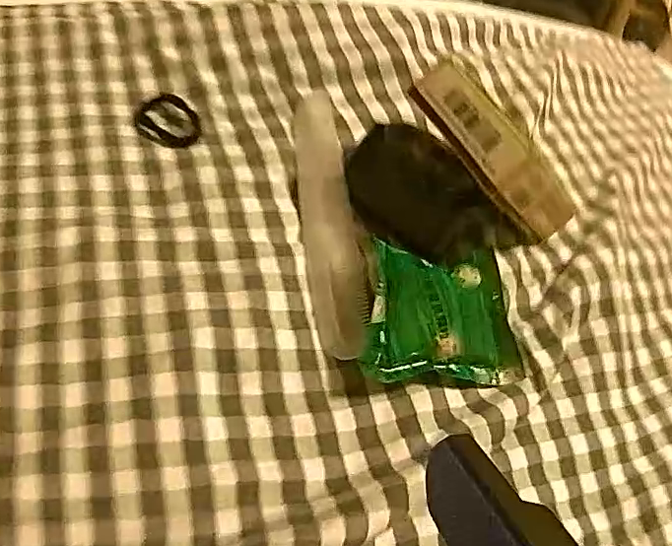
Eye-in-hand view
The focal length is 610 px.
What's farther from the viewpoint: point (112, 95) or the tan box near (497, 149)?
point (112, 95)

Between the checked bedspread near (73, 287) and the green packet near (437, 321), how far is it?
16.2 cm

Estimate the distance between the camera and point (356, 365).
26.6 cm

